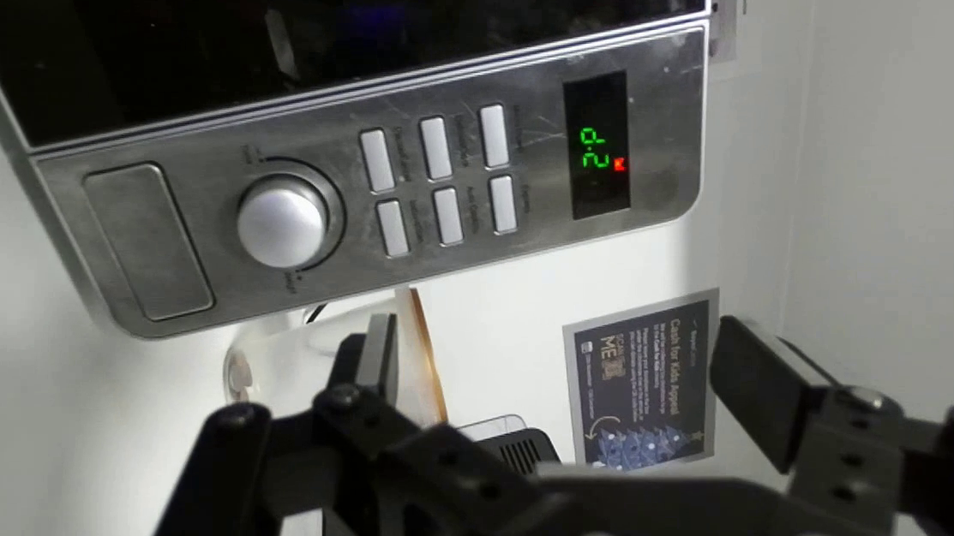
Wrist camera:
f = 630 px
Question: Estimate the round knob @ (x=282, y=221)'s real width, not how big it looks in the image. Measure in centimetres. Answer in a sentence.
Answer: The round knob @ (x=282, y=221) is roughly 3 cm across.

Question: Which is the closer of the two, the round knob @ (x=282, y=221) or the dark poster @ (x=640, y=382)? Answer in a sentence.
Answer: Looking at the round knob @ (x=282, y=221) and the dark poster @ (x=640, y=382), what sits nearer the lens is the round knob.

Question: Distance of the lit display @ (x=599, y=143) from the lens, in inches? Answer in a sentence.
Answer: Measured from the camera, the lit display @ (x=599, y=143) is 9 in away.

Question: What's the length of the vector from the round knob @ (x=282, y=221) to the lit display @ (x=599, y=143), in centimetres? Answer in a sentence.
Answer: The direct distance between the round knob @ (x=282, y=221) and the lit display @ (x=599, y=143) works out to 12 cm.

